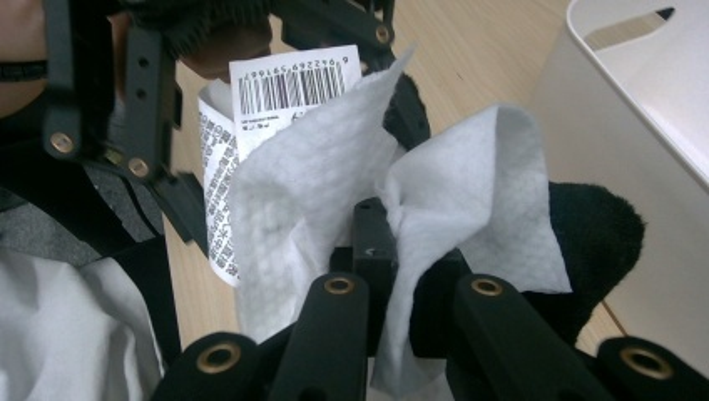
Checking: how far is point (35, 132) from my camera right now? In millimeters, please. 358 mm.
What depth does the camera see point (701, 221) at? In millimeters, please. 179 mm.
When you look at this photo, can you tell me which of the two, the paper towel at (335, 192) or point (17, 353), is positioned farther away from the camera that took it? Point (17, 353).
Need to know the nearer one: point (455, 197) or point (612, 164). Point (455, 197).
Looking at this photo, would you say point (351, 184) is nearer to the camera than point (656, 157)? Yes.
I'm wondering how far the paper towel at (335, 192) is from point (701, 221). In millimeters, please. 198 mm.
